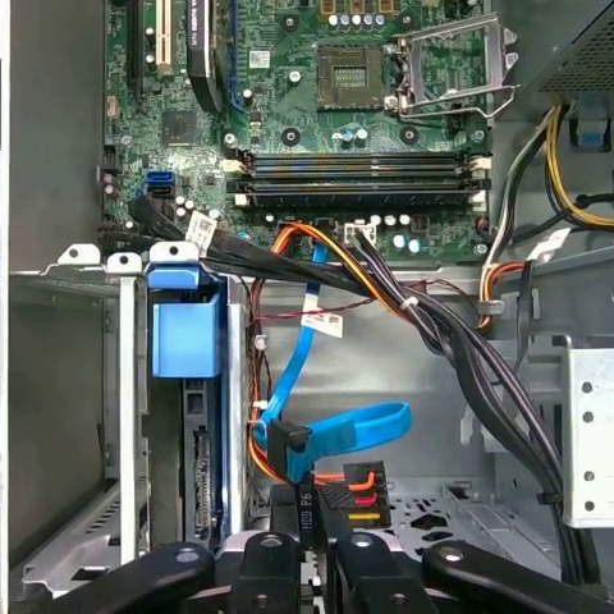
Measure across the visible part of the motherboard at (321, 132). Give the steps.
True span ≈ 24.3 cm
Opposite edges: (105, 132), (488, 132)
Apparent span = 488 − 105 = 383 px
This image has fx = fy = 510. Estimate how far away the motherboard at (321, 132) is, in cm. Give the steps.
Depth = focal length × true span / apparent span = 510 × 24.3 / 383 = 32.4 cm
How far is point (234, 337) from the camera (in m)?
0.191
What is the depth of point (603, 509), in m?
0.170
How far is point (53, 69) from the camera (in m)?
0.241
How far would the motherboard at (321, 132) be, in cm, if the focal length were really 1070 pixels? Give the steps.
Depth = focal length × true span / apparent span = 1070 × 24.3 / 383 = 67.9 cm
